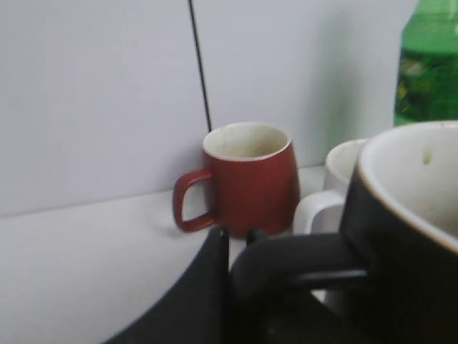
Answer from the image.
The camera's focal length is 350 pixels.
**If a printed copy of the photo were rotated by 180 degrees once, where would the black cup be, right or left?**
left

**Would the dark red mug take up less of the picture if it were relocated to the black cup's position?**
no

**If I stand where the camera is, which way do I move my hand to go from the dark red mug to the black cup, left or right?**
right

